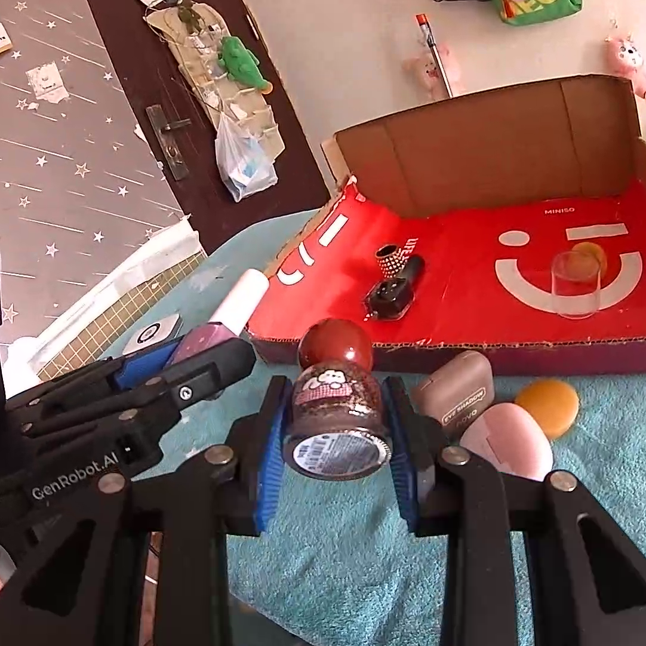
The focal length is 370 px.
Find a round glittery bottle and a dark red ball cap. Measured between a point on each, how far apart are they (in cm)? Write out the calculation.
Round glittery bottle: at (337, 414), depth ~ 9.1 cm
Dark red ball cap: at (335, 348), depth ~ 11.9 cm
Difference across the image ~ 1.3 cm
Depth difference = 11.9 - 9.1 = 2.8 cm
Total distance = sqrt(difference across the image**2 + depth difference**2) = sqrt(1.3**2 + 2.8**2) = 3.1 cm
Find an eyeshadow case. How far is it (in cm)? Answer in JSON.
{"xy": [457, 393], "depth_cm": 17.6}
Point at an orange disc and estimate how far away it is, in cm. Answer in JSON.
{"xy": [549, 405], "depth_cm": 16.4}
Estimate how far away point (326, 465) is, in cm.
9.5
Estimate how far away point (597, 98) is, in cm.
26.1
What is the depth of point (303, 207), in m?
1.556
